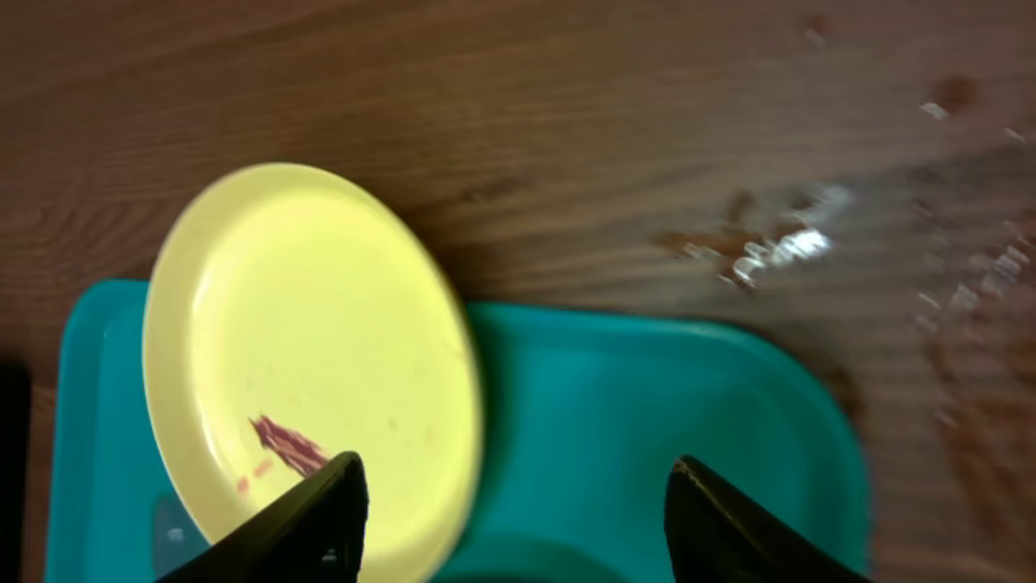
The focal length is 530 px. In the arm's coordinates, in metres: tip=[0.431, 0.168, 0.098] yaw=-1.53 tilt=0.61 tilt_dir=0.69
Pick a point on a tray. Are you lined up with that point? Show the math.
Tray: at (620, 391)
Spot straight below the gripper: (625, 398)
Error right in the image: about -0.002 m
Error up in the image: about 0.002 m
Image right, in the arm's axes = (cos(yaw), sin(yaw)) = (cos(-1.53), sin(-1.53)) = (0.041, -0.999)
Image up, in the arm's axes = (-sin(yaw), cos(yaw)) = (0.999, 0.041)
Move = error right * image right + error up * image up = -0.002 * (0.041, -0.999) + 0.002 * (0.999, 0.041) = (0.002, 0.002) m
Target = tip + move = (0.431, 0.168) + (0.002, 0.002) = (0.433, 0.170) m
Distance to move = sqrt(0.002^2 + 0.002^2) = 0.003 m
Lined up (within 0.02 m)? 0.003 < 0.02, so yes
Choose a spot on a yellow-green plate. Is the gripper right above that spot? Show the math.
Yellow-green plate: at (308, 339)
Spot straight below the gripper: (625, 398)
Error right in the image: about -0.148 m
Error up in the image: about 0.016 m
Image right, in the arm's axes = (cos(yaw), sin(yaw)) = (cos(-1.53), sin(-1.53)) = (0.041, -0.999)
Image up, in the arm's axes = (-sin(yaw), cos(yaw)) = (0.999, 0.041)
Move = error right * image right + error up * image up = -0.148 * (0.041, -0.999) + 0.016 * (0.999, 0.041) = (0.010, 0.149) m
Target = tip + move = (0.431, 0.168) + (0.010, 0.149) = (0.441, 0.317) m
Distance to move = sqrt(0.010^2 + 0.149^2) = 0.149 m
Lined up (within 0.02 m)? 0.149 >= 0.02, so no
